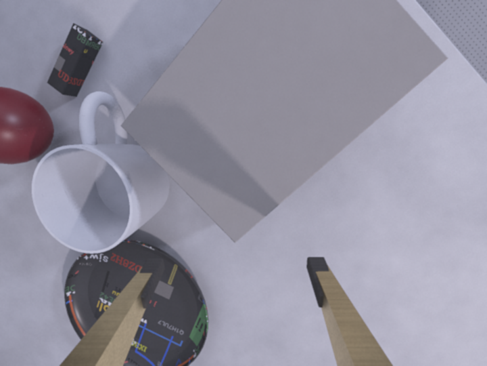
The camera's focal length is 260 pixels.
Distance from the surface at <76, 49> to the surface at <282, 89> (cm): 19.1
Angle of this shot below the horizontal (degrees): 75
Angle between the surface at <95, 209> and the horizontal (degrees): 86
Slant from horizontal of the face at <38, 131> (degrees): 90
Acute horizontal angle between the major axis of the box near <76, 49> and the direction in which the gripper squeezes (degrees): 52
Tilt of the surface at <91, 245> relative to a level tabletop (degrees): 89
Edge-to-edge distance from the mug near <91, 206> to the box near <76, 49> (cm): 4.6
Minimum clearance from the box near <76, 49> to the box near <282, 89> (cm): 9.3
